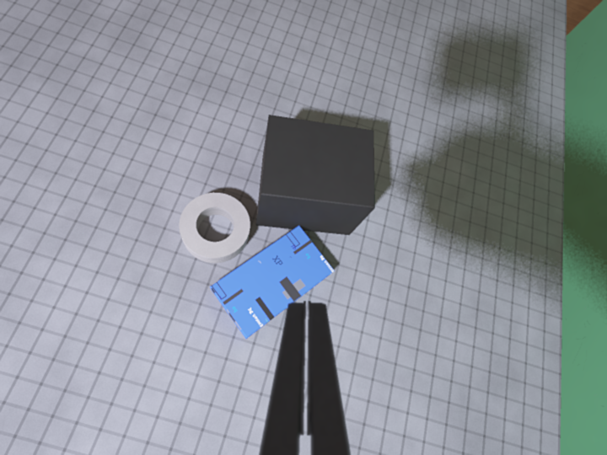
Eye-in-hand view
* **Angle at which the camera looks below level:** 68°
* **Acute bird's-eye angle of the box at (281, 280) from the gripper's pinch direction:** 39°
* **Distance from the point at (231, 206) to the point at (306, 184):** 3 in
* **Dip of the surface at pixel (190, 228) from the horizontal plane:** 1°
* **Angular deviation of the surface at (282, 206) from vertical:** 0°
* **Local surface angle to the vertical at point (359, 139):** 90°
